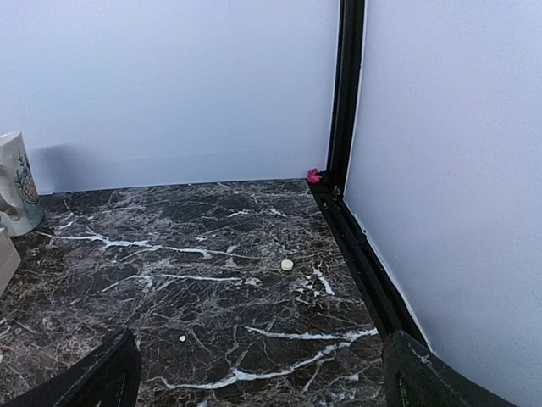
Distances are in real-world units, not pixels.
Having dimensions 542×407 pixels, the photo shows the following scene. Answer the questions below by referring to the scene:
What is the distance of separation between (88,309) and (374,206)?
38.4 cm

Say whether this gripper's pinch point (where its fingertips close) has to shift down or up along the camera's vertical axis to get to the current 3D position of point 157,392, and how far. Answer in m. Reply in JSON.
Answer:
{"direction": "down", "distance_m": 0.091}

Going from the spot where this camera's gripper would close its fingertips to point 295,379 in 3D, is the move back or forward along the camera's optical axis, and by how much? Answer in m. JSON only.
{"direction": "forward", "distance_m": 0.102}

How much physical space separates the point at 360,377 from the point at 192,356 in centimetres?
13.6

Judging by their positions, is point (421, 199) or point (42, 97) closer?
point (421, 199)

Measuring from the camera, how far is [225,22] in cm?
37.0

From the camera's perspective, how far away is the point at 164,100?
41.8 centimetres

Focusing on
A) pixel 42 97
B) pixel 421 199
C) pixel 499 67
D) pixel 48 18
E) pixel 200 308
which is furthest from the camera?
pixel 42 97

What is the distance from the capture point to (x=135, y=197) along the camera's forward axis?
42.2 centimetres

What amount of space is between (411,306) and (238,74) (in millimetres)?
402

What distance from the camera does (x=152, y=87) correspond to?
405 mm

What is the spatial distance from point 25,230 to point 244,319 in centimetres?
35.1

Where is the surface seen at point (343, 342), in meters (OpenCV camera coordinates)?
(0.069, 0.118, 0.222)

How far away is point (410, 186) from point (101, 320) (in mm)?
359

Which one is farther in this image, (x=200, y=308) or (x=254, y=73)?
(x=254, y=73)

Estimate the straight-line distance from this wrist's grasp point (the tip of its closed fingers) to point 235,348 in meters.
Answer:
0.145

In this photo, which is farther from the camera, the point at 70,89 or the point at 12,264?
the point at 70,89

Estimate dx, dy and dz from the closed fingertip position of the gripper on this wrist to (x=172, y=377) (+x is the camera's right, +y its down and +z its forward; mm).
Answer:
(-71, 84, 99)

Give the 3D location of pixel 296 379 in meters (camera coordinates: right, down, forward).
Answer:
(0.026, 0.135, 0.195)

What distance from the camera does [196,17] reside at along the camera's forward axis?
1.178 ft

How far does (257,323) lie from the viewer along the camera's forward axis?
0.242 metres

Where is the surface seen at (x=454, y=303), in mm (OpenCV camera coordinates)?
(185, 96, 227)

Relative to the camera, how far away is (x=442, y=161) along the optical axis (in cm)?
24.7

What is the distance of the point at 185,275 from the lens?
0.950 feet

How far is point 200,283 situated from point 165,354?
8.6 cm

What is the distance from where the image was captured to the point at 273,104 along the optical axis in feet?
1.468

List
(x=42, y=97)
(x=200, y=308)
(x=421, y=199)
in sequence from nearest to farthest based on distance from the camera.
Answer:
(x=200, y=308), (x=421, y=199), (x=42, y=97)
